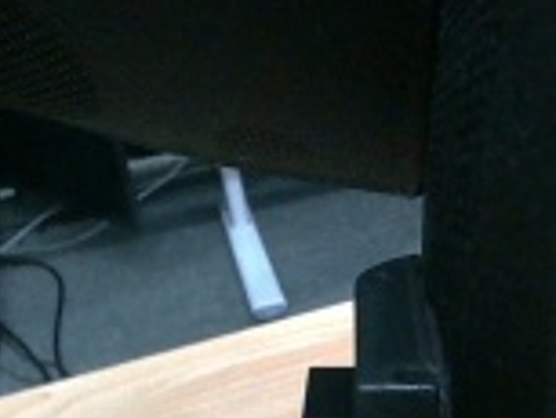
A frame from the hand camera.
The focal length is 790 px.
<question>What's the camera depth reading for the spot at pixel 347,350 (cm)? A rough figure will do. Tell me briefly.</question>
<answer>I'd say 48 centimeters.</answer>
<question>dist the spot at pixel 139,201 to the spot at pixel 172,230 (cm)? A rough figure will do. Tell me briefly.</question>
<answer>The distance is about 17 centimeters.</answer>
<question>Compute the depth of the spot at pixel 172,230 in camera coordinates. I need it in cm. A rough figure will do. Tell me briefly.</question>
<answer>I'd estimate 176 centimeters.</answer>
<question>Which is nearer in depth, the spot at pixel 139,201 or the spot at pixel 390,379? Tell me briefly.</question>
<answer>Going with the spot at pixel 390,379.</answer>
